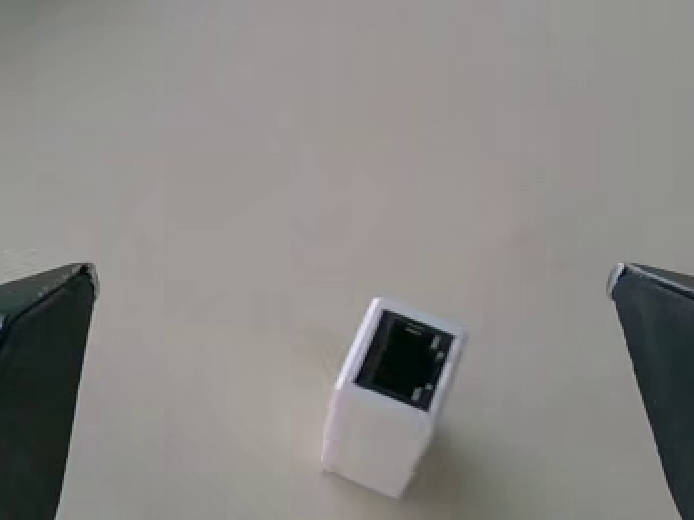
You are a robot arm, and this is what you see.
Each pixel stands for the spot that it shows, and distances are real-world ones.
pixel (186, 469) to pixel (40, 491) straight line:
2.3 in
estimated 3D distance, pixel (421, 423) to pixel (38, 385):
2.3 in
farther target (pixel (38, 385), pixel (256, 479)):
pixel (256, 479)
